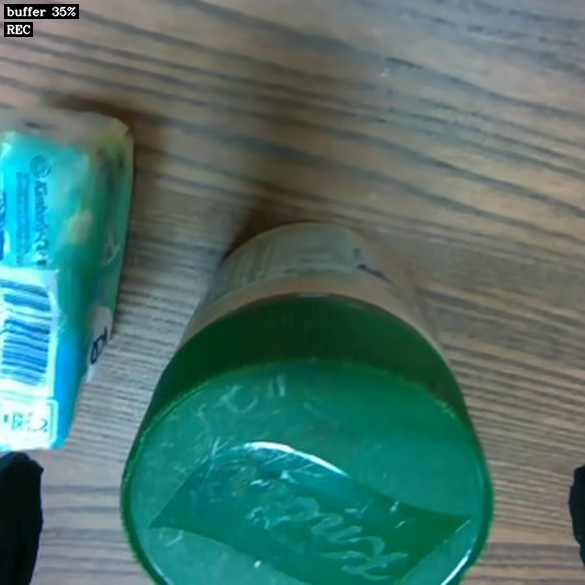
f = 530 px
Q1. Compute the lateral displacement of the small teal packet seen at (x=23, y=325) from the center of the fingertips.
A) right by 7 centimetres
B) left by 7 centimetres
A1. B)

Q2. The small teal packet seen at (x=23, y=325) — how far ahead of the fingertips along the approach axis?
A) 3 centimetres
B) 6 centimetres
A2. A)

